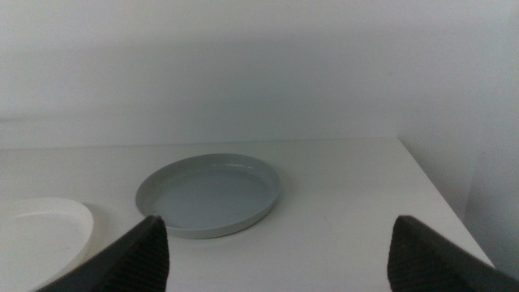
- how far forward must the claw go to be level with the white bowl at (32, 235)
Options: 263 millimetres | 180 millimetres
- 263 millimetres
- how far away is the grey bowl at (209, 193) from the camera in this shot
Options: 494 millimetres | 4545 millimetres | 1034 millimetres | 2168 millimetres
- 494 millimetres
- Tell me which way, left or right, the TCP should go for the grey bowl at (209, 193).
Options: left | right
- left
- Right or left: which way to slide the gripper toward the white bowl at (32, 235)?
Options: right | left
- left
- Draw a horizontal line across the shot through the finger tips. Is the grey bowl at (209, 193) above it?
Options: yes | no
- yes
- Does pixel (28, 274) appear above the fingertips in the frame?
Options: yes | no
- no
